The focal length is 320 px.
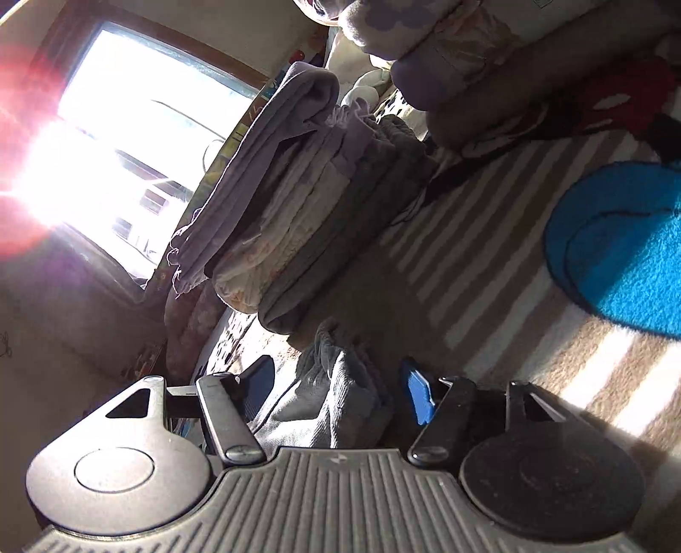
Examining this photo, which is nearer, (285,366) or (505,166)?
(505,166)

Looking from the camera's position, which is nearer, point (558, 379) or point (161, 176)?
point (558, 379)

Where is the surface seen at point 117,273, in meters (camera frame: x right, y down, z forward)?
(-1.225, -0.078, 1.477)

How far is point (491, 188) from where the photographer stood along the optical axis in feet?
0.56

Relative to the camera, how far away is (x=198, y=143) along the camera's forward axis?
1478 millimetres

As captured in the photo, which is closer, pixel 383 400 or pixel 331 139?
pixel 383 400

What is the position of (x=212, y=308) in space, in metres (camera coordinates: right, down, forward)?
(-0.497, 0.084, 1.212)

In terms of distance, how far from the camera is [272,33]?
118.6 centimetres

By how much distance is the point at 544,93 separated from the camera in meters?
0.14

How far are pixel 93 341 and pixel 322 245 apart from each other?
2.29 meters

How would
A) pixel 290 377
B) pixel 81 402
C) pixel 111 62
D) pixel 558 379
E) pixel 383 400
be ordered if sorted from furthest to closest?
1. pixel 81 402
2. pixel 111 62
3. pixel 290 377
4. pixel 383 400
5. pixel 558 379

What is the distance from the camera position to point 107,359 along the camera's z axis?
5.986ft

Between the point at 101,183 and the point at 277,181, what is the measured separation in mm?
1841

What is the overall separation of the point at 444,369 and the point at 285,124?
210 mm

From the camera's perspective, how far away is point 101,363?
182.7 centimetres

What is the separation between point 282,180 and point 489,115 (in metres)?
0.18

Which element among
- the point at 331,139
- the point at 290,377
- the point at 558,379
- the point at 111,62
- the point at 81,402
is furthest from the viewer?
the point at 81,402

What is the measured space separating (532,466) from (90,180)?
2147mm

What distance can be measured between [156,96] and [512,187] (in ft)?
6.20

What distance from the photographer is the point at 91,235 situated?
1489mm

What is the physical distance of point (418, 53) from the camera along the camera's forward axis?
16.5 centimetres

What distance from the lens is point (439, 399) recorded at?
0.09 m

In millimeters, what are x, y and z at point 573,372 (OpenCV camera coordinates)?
(78, 28, 80)
